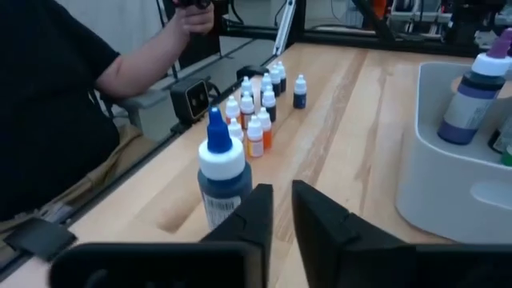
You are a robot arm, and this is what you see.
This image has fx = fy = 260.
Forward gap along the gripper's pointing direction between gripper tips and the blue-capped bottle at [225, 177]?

The blue-capped bottle at [225, 177] is 4.2 centimeters ahead.

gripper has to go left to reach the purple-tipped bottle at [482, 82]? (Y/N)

N

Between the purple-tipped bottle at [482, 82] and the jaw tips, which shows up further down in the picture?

In the picture, the jaw tips appear further down.

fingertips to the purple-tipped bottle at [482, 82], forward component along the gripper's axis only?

I'd say 16.6 centimeters.

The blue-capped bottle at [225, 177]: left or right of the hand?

I'd say left.

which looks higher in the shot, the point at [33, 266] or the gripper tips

In the shot, the gripper tips appear higher than the point at [33, 266].

